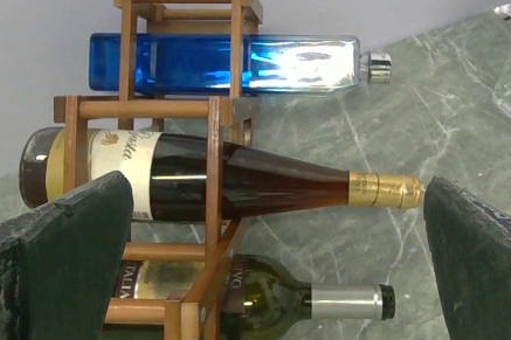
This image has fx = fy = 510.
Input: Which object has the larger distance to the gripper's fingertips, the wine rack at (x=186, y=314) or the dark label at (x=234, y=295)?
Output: The dark label.
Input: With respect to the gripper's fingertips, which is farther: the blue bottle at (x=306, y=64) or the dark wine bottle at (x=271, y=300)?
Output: The blue bottle.
